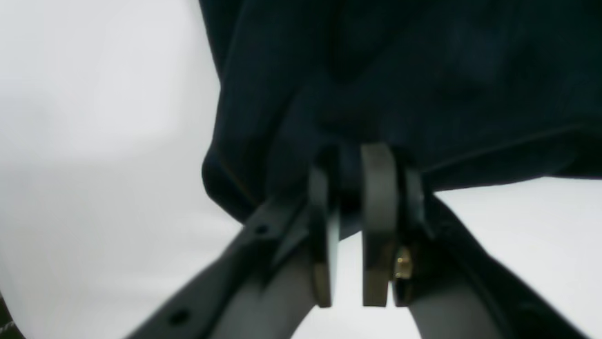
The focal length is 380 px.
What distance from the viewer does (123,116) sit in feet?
0.770

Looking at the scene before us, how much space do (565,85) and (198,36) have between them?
0.553ft

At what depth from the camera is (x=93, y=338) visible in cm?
29.6

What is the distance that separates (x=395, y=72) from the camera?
0.148 metres

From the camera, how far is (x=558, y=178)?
147 mm

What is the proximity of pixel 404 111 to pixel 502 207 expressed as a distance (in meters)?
0.065

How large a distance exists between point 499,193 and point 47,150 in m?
0.273

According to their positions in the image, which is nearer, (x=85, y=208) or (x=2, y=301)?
(x=85, y=208)

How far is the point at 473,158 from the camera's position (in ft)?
0.467

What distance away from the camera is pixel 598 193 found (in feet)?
0.465

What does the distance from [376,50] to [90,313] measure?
10.80 inches

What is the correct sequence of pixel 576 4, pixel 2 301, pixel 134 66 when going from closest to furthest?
pixel 576 4
pixel 134 66
pixel 2 301

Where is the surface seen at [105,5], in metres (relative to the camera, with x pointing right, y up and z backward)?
(-0.101, 0.086, -0.222)

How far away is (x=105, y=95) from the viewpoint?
236 millimetres

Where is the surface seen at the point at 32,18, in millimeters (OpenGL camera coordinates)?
(-152, 86, -247)

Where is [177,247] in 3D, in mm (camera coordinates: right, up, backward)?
(-74, -48, -241)

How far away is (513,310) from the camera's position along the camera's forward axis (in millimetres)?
56

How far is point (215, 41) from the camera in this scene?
0.614 ft

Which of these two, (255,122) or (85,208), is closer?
(255,122)

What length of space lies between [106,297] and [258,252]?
9.73 inches

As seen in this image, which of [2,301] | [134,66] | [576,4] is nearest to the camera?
[576,4]

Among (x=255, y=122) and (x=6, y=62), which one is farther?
(x=6, y=62)

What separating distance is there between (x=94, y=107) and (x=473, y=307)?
0.793 ft
